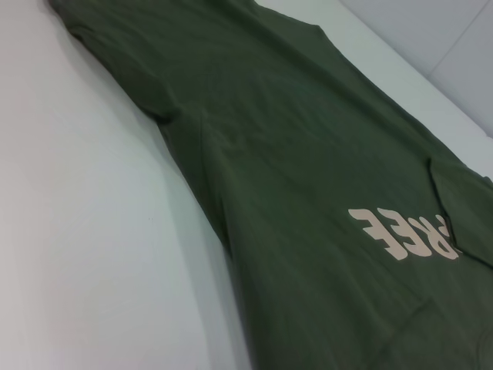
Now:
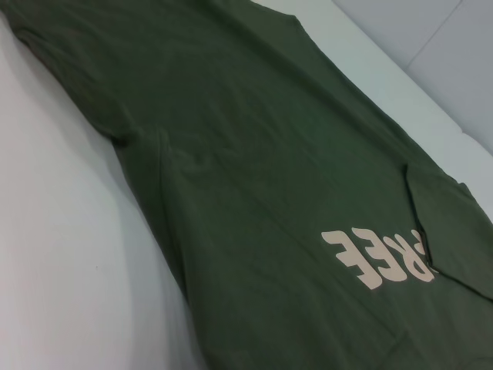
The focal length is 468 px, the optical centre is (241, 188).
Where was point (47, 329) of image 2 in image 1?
[111, 261]
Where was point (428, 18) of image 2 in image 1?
[449, 27]
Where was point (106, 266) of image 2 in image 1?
[157, 218]
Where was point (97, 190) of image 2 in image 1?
[146, 159]
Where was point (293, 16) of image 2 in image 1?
[317, 26]
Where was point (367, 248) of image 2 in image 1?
[392, 226]
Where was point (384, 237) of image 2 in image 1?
[409, 218]
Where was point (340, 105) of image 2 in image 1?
[364, 103]
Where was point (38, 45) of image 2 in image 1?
[90, 38]
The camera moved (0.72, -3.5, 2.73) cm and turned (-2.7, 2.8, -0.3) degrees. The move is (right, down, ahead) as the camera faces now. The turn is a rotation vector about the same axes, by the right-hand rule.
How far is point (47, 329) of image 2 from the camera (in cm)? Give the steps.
Match in image 1: (111, 261)
Lens distortion: small
With the camera's turn undone = (111, 261) rotated by (2.7, -2.8, 0.3) degrees = (87, 239)
Parallax in y = 239 − 329 = -90 px
Pixels from centre = 239 − 188 = 51 px
Depth = (focal length × move down − pixels from centre × move ahead) ÷ parallax = (468 × (-3.5) − 51 × 2.73) ÷ (-90) = (-1638 − 139.23) ÷ (-90) = -1777.23 ÷ (-90) = 19.7 cm
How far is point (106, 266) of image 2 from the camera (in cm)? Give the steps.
Match in image 1: (157, 218)
Lens distortion: small
With the camera's turn undone = (157, 218) rotated by (2.7, -2.8, 0.3) degrees = (133, 196)
Parallax in y = 196 − 266 = -70 px
Pixels from centre = 196 − 188 = 8 px
Depth = (focal length × move down − pixels from centre × move ahead) ÷ parallax = (468 × (-3.5) − 8 × 2.73) ÷ (-70) = (-1638 − 21.84) ÷ (-70) = -1659.84 ÷ (-70) = 23.7 cm
